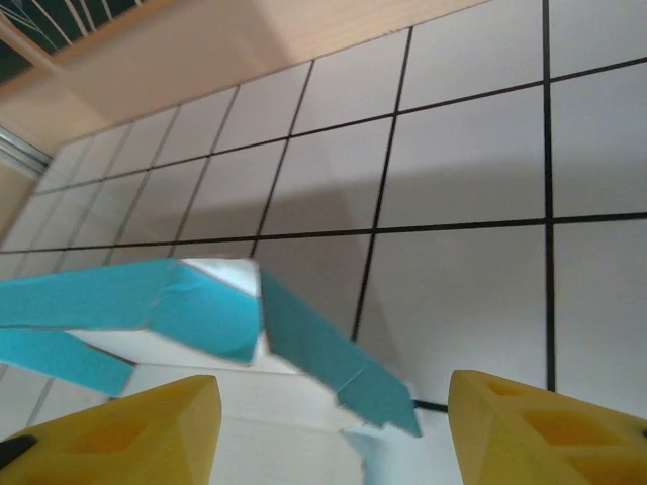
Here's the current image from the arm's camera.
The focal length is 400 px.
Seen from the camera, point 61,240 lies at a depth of 48.9 cm.
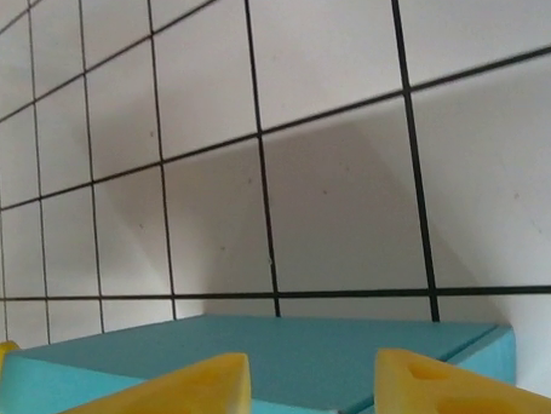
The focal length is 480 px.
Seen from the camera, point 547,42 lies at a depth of 19.4 cm.
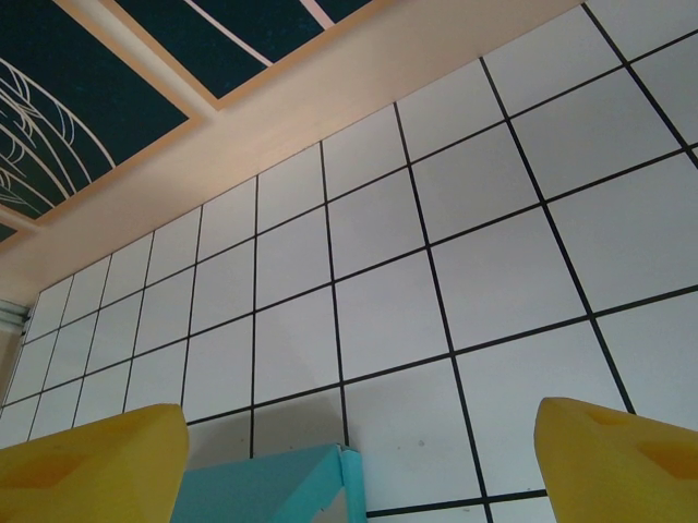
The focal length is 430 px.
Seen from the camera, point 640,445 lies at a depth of 6.8 cm.
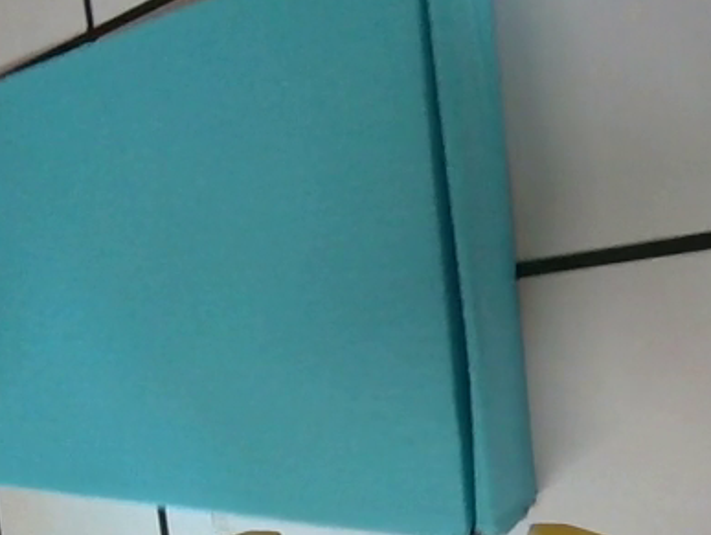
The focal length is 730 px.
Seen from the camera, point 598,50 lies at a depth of 15.8 cm.
